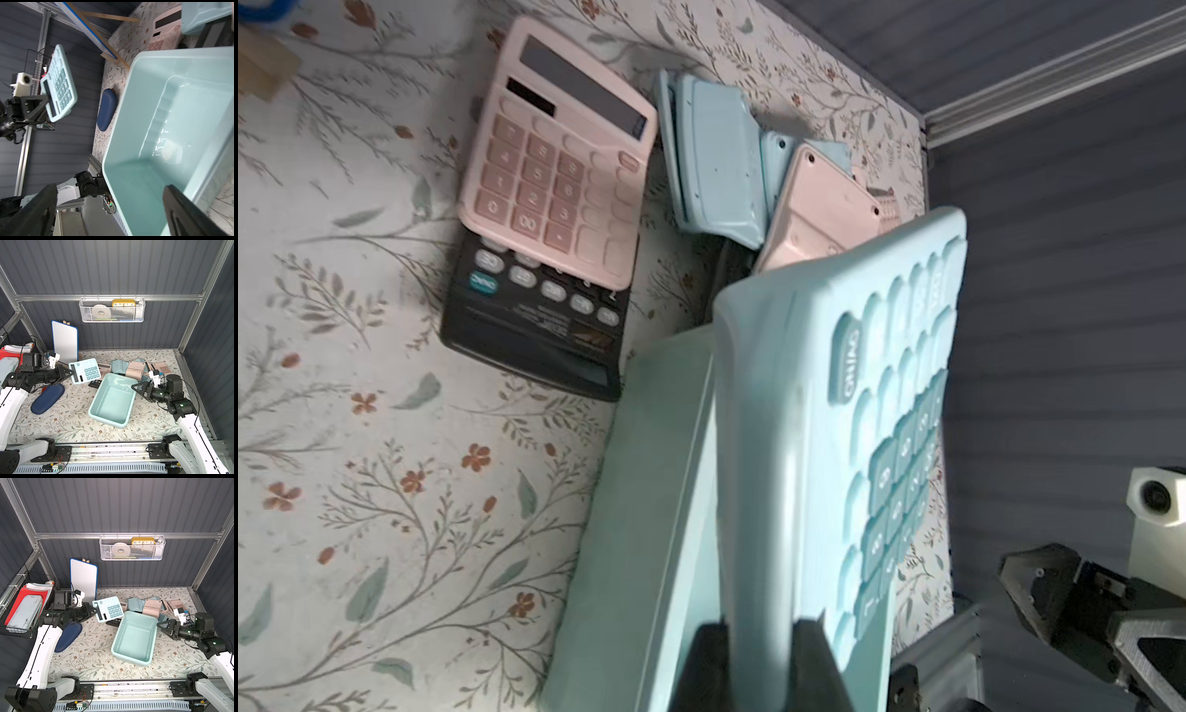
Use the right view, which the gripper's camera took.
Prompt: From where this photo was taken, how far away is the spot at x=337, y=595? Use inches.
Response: 11.8

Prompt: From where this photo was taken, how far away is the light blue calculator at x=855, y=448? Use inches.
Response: 4.5

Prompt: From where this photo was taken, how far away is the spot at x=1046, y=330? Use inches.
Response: 29.2

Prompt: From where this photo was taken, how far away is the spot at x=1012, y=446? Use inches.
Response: 30.3

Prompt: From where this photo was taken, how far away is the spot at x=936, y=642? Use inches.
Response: 28.0

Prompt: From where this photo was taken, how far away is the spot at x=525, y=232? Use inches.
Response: 13.7

